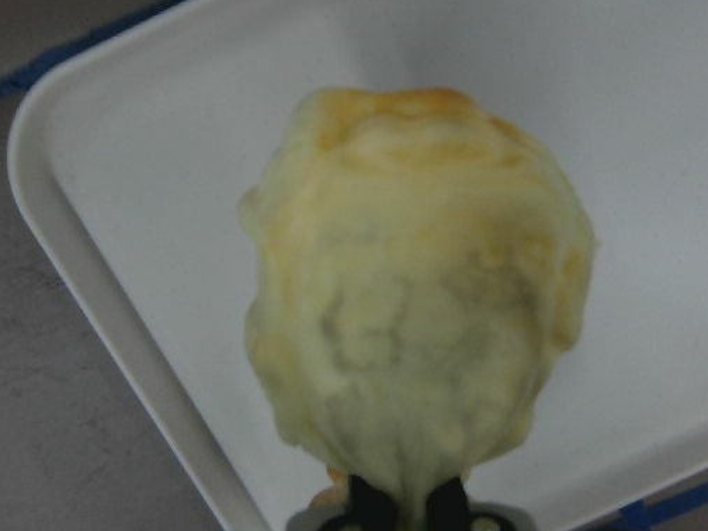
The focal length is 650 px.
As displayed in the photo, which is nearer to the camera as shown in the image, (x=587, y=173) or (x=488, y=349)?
(x=488, y=349)

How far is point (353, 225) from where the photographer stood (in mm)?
123

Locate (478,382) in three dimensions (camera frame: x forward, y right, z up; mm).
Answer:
(119, 22, -21)

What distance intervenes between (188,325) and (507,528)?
133mm

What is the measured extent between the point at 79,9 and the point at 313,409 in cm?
14.0

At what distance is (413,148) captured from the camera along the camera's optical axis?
0.406ft

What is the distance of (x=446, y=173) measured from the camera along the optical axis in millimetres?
122

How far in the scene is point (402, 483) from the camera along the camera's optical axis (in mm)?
124

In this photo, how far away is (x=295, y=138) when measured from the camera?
14.1cm

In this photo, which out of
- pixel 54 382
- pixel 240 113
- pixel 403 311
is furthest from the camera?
pixel 54 382

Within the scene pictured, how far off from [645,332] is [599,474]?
0.192 feet

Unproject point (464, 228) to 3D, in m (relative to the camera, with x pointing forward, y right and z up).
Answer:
(0.119, 0.020, 0.007)

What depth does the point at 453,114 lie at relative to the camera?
4.95 inches

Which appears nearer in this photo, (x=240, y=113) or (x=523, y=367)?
(x=523, y=367)

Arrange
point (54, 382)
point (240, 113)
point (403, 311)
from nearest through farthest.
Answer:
point (403, 311) < point (240, 113) < point (54, 382)

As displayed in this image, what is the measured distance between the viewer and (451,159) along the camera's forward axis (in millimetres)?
122

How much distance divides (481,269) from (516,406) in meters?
0.028

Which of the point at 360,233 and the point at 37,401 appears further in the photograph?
the point at 37,401

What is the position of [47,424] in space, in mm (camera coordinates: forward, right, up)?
(226, -106, -55)

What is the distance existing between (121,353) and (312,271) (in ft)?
0.379

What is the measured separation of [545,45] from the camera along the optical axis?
0.201 m

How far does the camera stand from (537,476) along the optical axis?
24.9 cm
